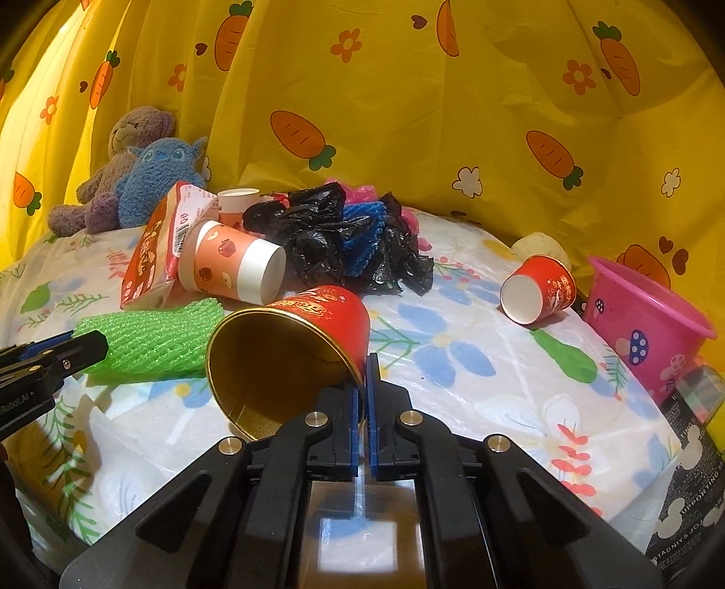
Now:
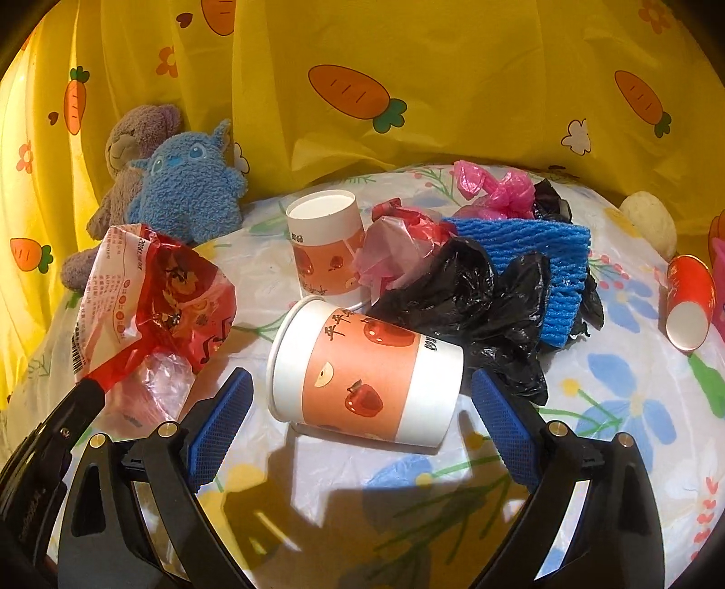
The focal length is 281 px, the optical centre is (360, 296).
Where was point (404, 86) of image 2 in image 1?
[336, 136]
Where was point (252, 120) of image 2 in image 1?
[222, 141]
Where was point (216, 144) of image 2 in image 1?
[193, 153]
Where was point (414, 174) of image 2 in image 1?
hidden
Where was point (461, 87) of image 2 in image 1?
[375, 139]
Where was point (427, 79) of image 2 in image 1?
[353, 131]
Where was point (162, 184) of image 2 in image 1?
[148, 170]
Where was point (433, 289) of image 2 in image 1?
[272, 226]
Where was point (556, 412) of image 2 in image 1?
hidden
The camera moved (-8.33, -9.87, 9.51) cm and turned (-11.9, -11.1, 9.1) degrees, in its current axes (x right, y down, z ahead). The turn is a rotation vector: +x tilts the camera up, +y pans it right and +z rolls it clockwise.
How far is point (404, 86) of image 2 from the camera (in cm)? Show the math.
Match in image 1: (336, 136)
Lens distortion: too large to triangulate
Estimated depth ≈ 33.5 cm
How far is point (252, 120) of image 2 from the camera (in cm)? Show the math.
Match in image 1: (222, 141)
Lens distortion: too large to triangulate
Estimated depth ≈ 31.1 cm
